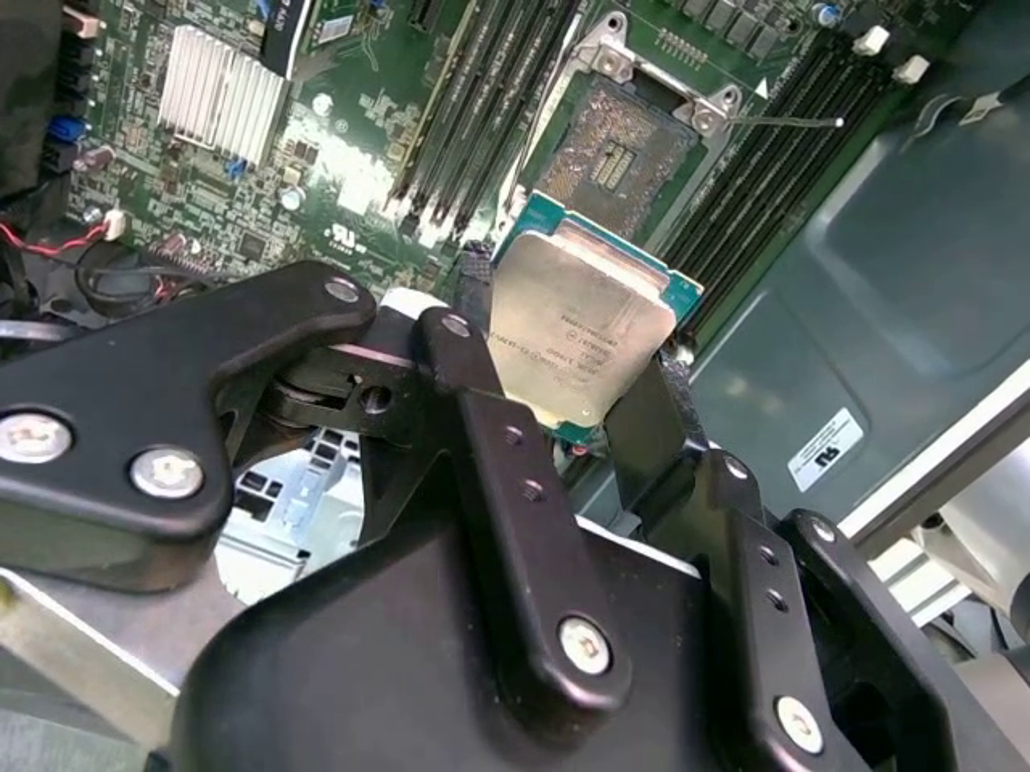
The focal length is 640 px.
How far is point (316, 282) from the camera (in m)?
0.10
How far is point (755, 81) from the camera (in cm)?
25.6
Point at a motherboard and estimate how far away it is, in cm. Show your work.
Position in the image: (377, 137)
Edges: (78, 159), (848, 159)
Span in the image = 848 - 78 = 770 px
Real span ~ 33.9 cm
Depth = focal length * real span / span in the image = 640 * 33.9 / 770 = 28.2 cm
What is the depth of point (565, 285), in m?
0.14
